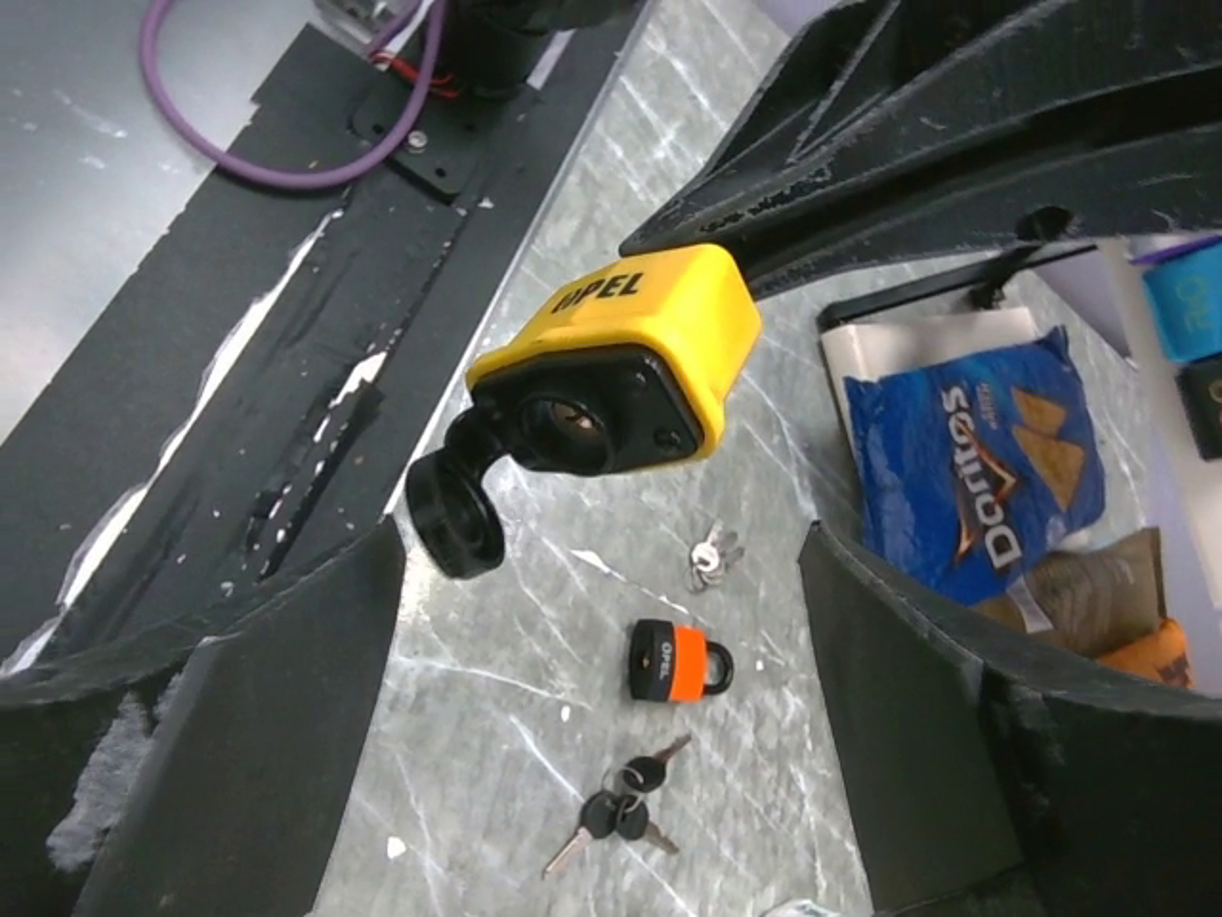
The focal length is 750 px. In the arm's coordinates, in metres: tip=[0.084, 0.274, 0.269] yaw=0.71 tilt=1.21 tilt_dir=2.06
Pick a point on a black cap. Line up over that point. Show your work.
Black cap: pixel (455, 516)
Where the gripper would land: (344, 617)
Offset right in the image ≈ -0.034 m (measured parallel to the ground, though from here the point appears right of the landing spot)
Offset up in the image ≈ 0.000 m
Image right, in the arm's axes = (cos(yaw), sin(yaw)) = (cos(0.71), sin(0.71)) = (0.758, 0.652)
Image up, in the arm's axes = (-sin(yaw), cos(yaw)) = (-0.652, 0.758)
Move = offset right · image right + offset up · image up = -0.034 · (0.758, 0.652) + 0.000 · (-0.652, 0.758) = (-0.026, -0.022) m
Goal = tip + move = (0.084, 0.274) + (-0.026, -0.022) = (0.058, 0.252) m
Length of the move = √((-0.026)² + (-0.022)²) = 0.034 m
Lined up already (within 0.02 m)? 0.034 ≥ 0.02, so no
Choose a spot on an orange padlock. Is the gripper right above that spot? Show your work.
Orange padlock: pixel (676, 665)
Where the gripper would land: (344, 617)
Offset right in the image ≈ 0.182 m
Offset up in the image ≈ -0.020 m
Image right, in the arm's axes = (cos(yaw), sin(yaw)) = (cos(0.71), sin(0.71)) = (0.758, 0.652)
Image up, in the arm's axes = (-sin(yaw), cos(yaw)) = (-0.652, 0.758)
Move = offset right · image right + offset up · image up = 0.182 · (0.758, 0.652) + (-0.020) · (-0.652, 0.758) = (0.151, 0.104) m
Goal = tip + move = (0.084, 0.274) + (0.151, 0.104) = (0.235, 0.378) m
Length of the move = √(0.151² + 0.104²) = 0.183 m
Lined up (within 0.02 m)? 0.183 ≥ 0.02, so no
